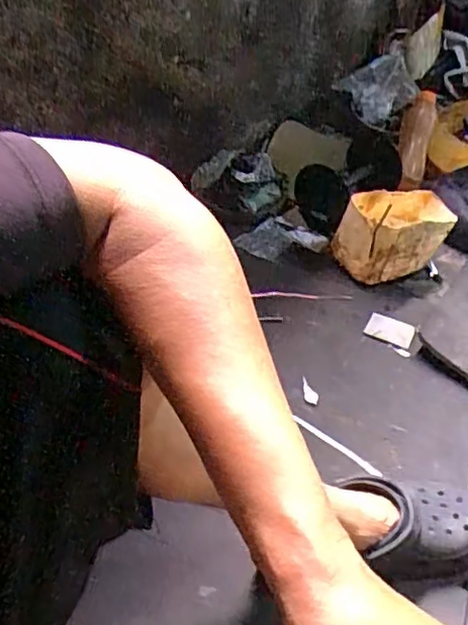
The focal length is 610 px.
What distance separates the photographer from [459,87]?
1.58 meters

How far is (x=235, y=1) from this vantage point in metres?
1.04

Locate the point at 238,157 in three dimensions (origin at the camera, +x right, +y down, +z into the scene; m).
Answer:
(0.008, -0.277, 1.090)

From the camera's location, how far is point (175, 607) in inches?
24.72

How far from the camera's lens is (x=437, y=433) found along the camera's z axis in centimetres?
80.7

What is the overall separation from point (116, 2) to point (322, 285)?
0.50 meters

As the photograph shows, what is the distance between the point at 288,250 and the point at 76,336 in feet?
2.49

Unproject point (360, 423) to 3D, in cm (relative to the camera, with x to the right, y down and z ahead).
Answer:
(17.3, 15.1, 81.9)

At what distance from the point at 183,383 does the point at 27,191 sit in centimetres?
11.7

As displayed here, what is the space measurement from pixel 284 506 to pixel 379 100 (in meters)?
1.21

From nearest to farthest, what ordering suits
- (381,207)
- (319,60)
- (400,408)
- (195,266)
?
(195,266)
(400,408)
(381,207)
(319,60)

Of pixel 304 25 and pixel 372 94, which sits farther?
pixel 372 94

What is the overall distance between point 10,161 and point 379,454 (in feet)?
2.07

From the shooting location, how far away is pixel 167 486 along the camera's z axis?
1.454 feet

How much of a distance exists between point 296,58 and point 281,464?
43.00 inches

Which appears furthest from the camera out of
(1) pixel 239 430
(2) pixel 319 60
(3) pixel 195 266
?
(2) pixel 319 60

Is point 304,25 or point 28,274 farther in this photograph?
point 304,25

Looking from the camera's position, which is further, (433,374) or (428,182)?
(428,182)

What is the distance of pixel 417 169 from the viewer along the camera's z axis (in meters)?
1.25

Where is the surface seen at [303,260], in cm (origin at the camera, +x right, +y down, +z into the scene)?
(11.9, -8.8, 102.8)

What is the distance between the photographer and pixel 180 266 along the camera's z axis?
30.0cm

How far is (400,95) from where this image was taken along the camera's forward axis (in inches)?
52.05

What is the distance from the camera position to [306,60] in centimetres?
120.7
